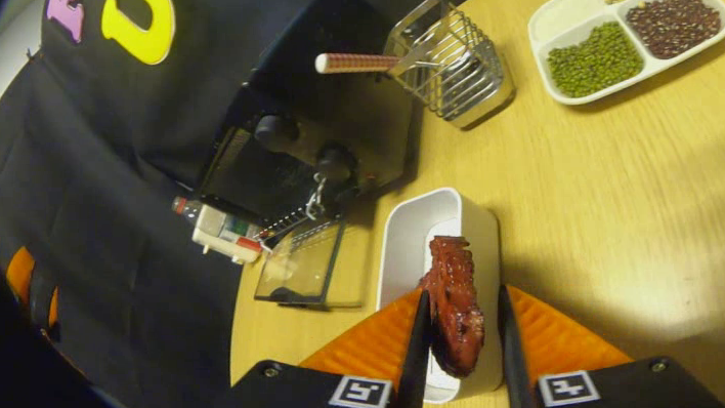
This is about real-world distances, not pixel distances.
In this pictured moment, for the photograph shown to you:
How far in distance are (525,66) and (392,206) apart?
0.681 feet

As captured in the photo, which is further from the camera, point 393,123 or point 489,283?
point 393,123

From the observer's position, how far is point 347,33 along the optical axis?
321 mm

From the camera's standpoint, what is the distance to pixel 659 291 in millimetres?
103

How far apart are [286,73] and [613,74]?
258 millimetres

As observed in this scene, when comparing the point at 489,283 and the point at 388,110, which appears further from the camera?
the point at 388,110

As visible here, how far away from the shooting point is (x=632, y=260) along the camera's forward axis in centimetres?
12.2

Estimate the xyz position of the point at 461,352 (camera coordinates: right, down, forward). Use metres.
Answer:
(0.031, 0.062, 0.104)

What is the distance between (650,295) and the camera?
0.349 ft

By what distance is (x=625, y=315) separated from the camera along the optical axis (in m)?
0.115

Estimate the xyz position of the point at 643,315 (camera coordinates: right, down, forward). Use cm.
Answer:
(12.5, 7.0, 10.6)

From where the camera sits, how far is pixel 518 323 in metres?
0.107

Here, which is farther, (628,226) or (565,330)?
(628,226)

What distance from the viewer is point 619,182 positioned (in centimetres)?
14.0

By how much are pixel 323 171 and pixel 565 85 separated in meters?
0.229

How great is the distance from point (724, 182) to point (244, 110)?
1.123 ft

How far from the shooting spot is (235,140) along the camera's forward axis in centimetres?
32.4

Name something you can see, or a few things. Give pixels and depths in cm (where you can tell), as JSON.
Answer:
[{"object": "wooden table", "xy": [722, 188], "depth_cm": 8.3}, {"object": "white tray", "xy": [416, 244], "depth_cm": 24.6}, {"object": "food", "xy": [454, 300]}, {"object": "electric oven", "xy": [301, 136], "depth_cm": 28.5}]
